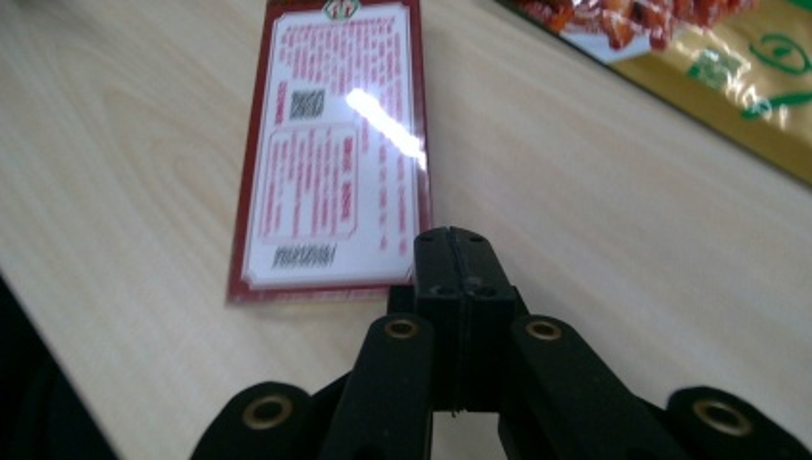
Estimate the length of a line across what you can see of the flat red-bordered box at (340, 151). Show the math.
True size: about 5.8 cm
Opposite edges: (246, 151), (426, 151)
Size in the image = 426 - 246 = 180 px
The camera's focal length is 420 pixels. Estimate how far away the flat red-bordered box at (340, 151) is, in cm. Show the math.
Distance from the camera = focal length * true size / size in the image = 420 * 5.8 / 180 = 13.5 cm
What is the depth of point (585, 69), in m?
0.162
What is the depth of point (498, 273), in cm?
7.9
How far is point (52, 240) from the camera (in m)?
0.153
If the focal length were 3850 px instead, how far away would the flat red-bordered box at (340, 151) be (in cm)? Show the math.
Distance from the camera = focal length * true size / size in the image = 3850 * 5.8 / 180 = 124.1 cm
